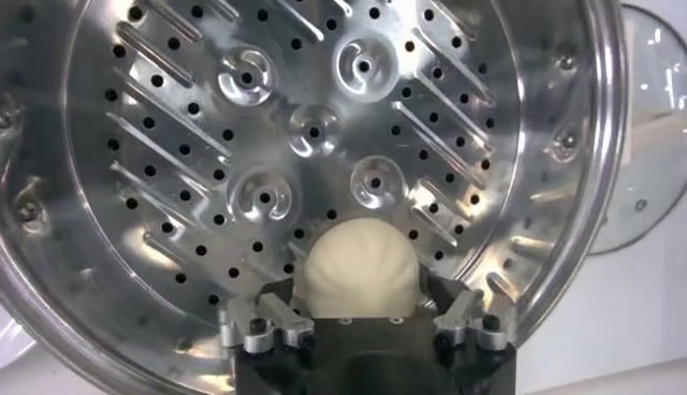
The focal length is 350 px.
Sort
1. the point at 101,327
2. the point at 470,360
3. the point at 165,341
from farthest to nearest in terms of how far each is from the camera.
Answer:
the point at 165,341
the point at 101,327
the point at 470,360

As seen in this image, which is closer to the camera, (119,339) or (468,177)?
(119,339)

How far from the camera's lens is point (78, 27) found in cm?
18.8

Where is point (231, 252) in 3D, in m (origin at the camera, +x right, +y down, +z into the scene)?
(-0.074, 0.031, 0.228)

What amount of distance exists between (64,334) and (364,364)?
0.128 meters

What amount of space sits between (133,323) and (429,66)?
23.6 cm

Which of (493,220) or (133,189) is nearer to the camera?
(133,189)

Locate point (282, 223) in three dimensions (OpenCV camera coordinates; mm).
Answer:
(-41, 13, 228)

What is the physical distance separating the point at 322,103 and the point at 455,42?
0.096 meters

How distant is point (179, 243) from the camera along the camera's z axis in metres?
0.222

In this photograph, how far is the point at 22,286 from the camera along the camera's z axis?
0.145 m

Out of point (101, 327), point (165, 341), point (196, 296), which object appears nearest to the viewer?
point (101, 327)

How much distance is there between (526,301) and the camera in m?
0.190

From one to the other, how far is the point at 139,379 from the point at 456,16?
0.874ft

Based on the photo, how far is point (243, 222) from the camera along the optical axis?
22.5 centimetres

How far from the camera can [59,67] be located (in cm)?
18.5

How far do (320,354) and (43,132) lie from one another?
18.2 cm

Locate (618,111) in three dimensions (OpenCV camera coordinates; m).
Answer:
(0.130, -0.044, 0.167)

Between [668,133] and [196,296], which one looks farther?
[668,133]

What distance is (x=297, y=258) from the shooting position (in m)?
0.234

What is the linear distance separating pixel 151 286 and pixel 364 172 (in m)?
0.152

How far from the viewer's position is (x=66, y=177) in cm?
19.4

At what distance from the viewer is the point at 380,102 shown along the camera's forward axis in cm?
22.4
